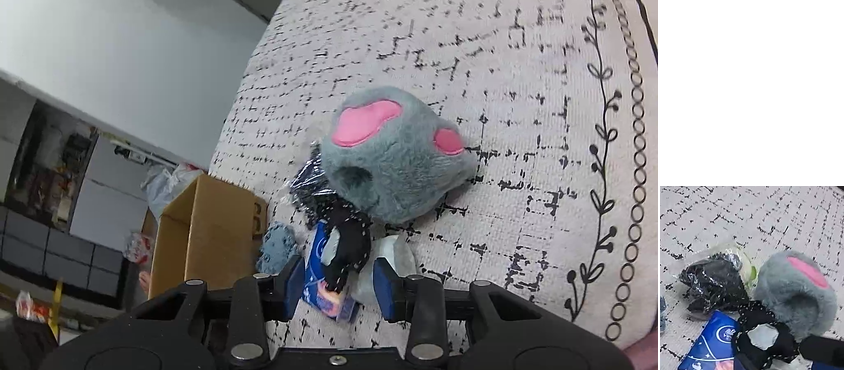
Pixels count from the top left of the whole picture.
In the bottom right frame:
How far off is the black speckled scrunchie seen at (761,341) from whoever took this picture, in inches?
8.1in
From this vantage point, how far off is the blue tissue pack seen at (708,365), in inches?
7.9in
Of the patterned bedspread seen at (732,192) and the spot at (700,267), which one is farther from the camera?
the patterned bedspread seen at (732,192)
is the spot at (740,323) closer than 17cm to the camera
nope
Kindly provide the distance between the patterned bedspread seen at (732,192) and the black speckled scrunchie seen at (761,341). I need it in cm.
30.1cm
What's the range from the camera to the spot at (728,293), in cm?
25.3cm
